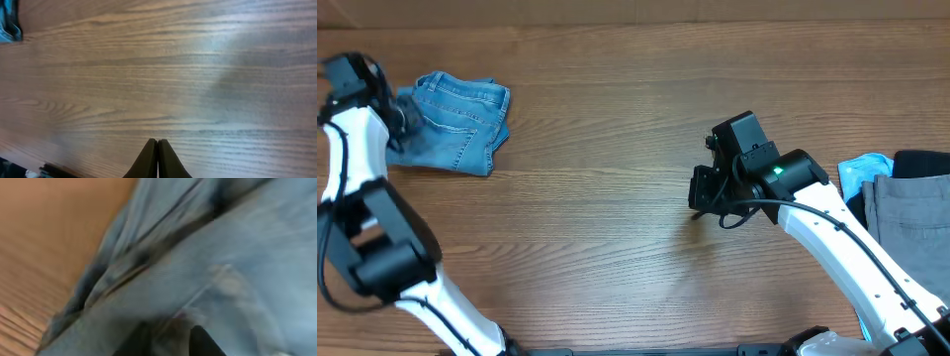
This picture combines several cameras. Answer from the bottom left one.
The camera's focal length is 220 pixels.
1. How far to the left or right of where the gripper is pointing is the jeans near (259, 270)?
7.3 centimeters right
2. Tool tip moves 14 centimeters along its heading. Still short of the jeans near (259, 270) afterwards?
No
